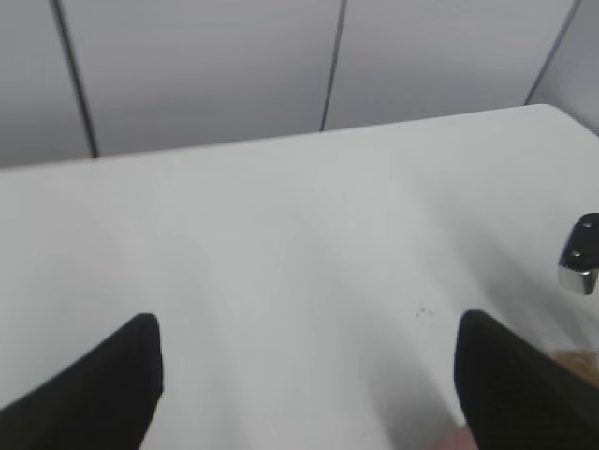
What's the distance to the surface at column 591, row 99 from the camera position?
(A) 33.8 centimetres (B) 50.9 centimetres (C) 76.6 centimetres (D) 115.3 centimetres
(C) 76.6 centimetres
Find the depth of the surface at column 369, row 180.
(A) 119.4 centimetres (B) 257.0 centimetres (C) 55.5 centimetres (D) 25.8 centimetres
(C) 55.5 centimetres
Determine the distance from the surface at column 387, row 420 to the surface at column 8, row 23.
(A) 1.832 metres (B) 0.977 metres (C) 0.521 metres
(C) 0.521 metres
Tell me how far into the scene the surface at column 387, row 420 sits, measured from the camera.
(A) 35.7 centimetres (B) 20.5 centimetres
(A) 35.7 centimetres
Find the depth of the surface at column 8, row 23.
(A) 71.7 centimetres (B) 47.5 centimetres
(B) 47.5 centimetres
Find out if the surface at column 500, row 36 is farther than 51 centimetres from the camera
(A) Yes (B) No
(A) Yes
